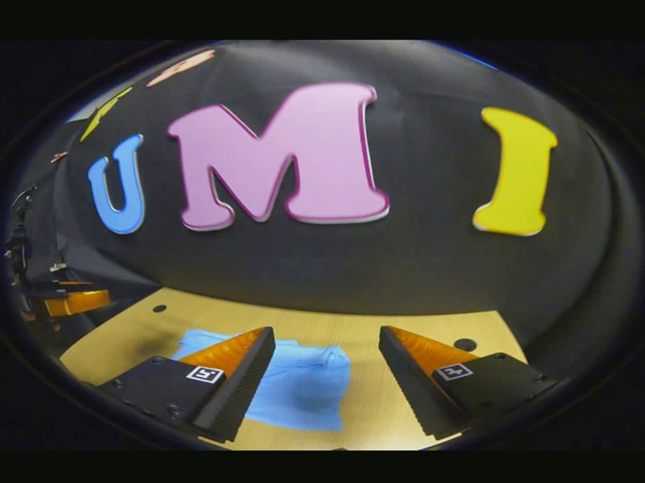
Query: Does pixel (255,352) or pixel (365,313) sit farther from the camera?
Result: pixel (365,313)
Query: depth from camera for pixel (461,241)
Answer in m. Just the number.
Result: 0.310
Query: Quick one: depth of pixel (466,316)? Answer in m. Just the number.
Result: 0.429
Query: How far are pixel (365,313) and pixel (376,380) from each other? Answer in m. Just the number.
Result: 0.202
Query: Is pixel (385,320) out past 0.2 meters from the camera? Reply YES or NO.
Result: YES
Query: Depth estimate for pixel (334,137), please. Answer in m. Just the number.
Result: 0.256
